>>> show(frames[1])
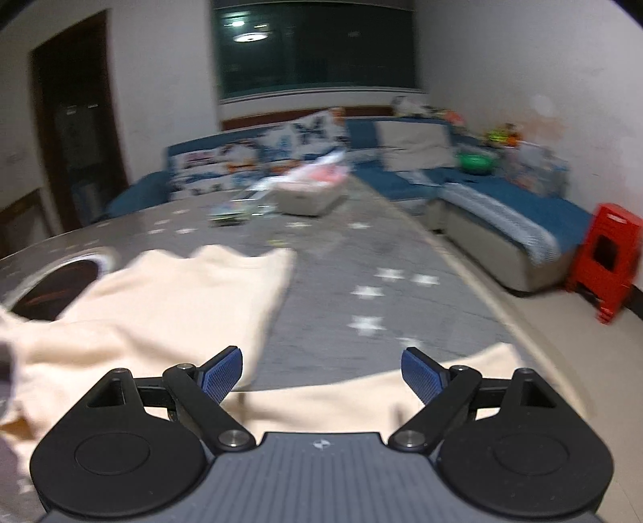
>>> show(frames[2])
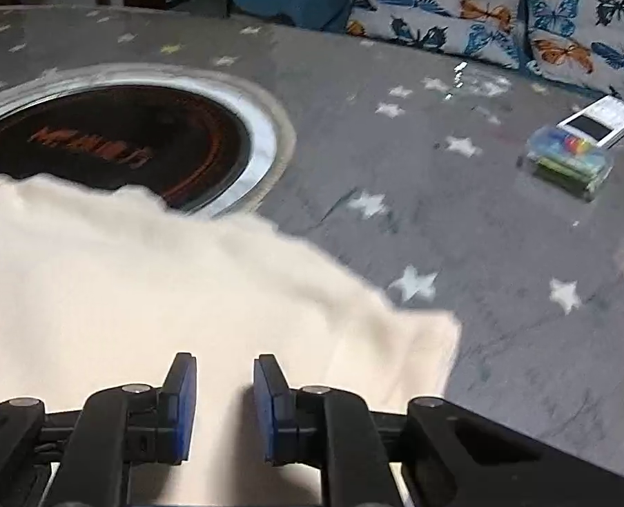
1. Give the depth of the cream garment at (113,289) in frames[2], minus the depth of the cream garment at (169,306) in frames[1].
-0.07 m
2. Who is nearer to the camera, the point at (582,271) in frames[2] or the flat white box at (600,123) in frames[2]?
the point at (582,271) in frames[2]
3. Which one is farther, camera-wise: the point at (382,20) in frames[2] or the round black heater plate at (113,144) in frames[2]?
the point at (382,20) in frames[2]
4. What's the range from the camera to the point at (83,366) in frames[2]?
0.17 m
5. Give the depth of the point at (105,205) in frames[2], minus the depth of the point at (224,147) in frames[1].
-1.57 m
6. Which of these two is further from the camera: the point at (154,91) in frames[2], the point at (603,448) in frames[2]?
the point at (154,91) in frames[2]
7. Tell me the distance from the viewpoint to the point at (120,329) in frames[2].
0.19 m
